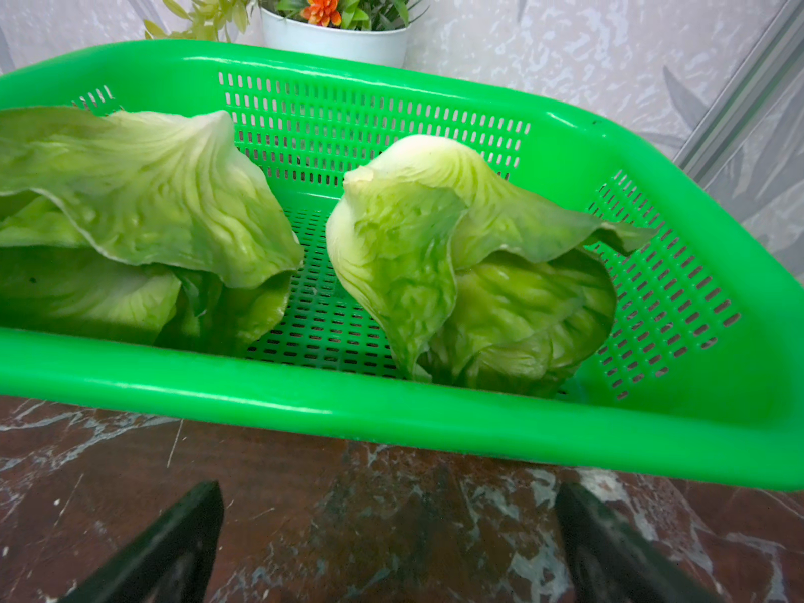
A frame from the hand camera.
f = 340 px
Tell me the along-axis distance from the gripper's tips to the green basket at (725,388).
0.044 m forward.
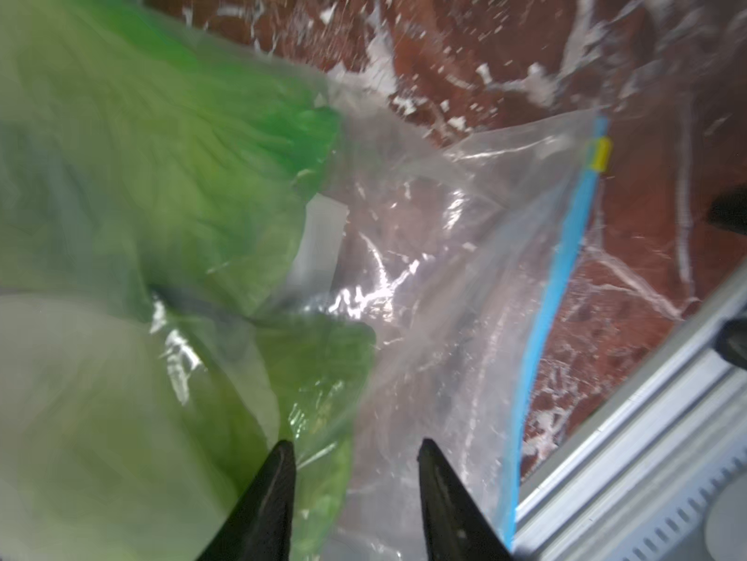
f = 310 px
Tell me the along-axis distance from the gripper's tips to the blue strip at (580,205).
0.129 m forward.
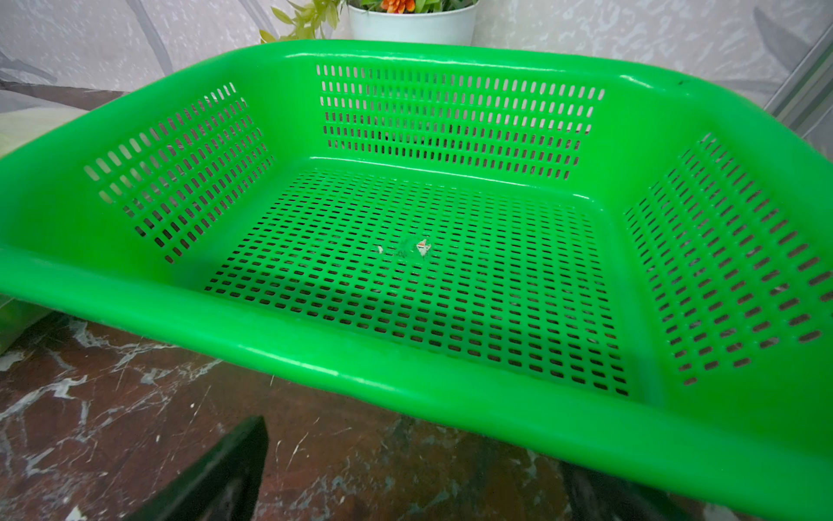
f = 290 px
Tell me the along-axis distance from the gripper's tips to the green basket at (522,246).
0.151 m forward.
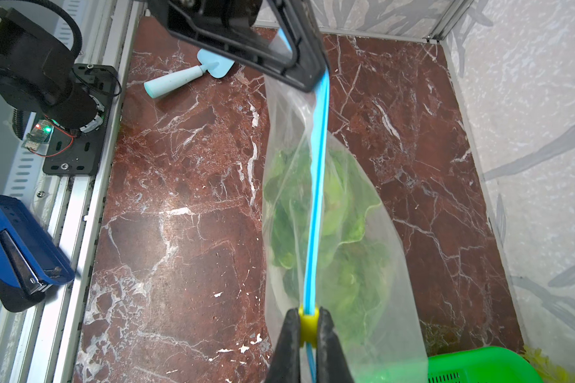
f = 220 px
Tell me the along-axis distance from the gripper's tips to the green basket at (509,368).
0.101 m forward.
